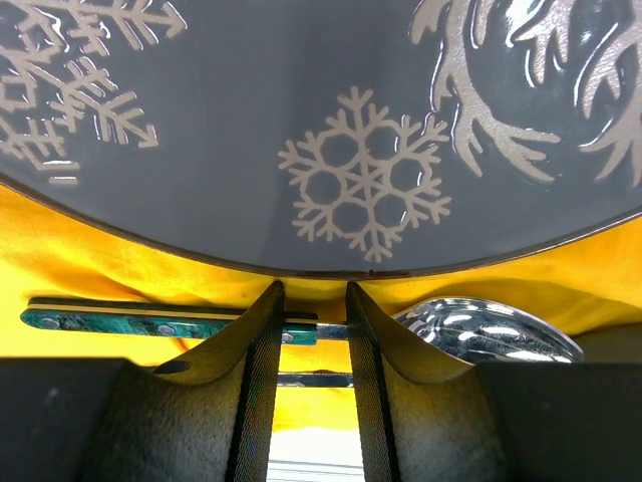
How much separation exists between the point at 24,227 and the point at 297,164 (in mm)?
85

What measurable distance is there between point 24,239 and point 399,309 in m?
0.125

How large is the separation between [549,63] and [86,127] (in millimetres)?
98

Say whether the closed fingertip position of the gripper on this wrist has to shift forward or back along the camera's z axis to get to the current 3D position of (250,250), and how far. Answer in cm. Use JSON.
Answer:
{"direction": "back", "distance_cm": 4.5}

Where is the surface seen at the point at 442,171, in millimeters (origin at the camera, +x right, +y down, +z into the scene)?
(29, -17, 94)

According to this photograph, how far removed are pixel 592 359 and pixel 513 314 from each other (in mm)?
52

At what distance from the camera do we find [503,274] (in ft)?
0.421

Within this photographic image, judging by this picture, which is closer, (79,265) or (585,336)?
(79,265)

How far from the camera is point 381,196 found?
0.099 m

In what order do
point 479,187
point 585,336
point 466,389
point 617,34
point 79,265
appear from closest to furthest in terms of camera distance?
1. point 466,389
2. point 617,34
3. point 479,187
4. point 79,265
5. point 585,336

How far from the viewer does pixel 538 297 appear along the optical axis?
14.3 cm

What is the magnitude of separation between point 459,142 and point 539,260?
0.054 metres

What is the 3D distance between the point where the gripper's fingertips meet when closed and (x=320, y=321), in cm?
1.2

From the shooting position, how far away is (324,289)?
0.455 feet

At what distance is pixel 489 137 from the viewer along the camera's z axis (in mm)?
88

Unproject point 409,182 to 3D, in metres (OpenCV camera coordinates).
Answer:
(0.021, -0.015, 0.096)

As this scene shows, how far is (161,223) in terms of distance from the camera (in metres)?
0.098

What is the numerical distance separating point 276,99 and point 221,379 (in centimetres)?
5.7

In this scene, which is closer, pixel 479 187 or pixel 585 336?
pixel 479 187

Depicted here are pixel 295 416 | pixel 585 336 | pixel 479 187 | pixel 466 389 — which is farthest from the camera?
pixel 295 416

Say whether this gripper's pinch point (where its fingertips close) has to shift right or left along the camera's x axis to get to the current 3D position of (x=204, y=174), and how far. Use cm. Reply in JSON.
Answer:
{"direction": "left", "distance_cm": 2.5}

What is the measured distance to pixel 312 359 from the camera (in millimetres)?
175

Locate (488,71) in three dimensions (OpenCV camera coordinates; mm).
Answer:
(34, -35, 80)

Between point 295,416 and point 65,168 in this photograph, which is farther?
point 295,416

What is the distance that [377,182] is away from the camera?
0.097m

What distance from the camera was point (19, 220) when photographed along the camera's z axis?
113mm

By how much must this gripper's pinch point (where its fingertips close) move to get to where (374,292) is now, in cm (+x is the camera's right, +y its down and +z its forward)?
(2.2, -0.1, -1.1)
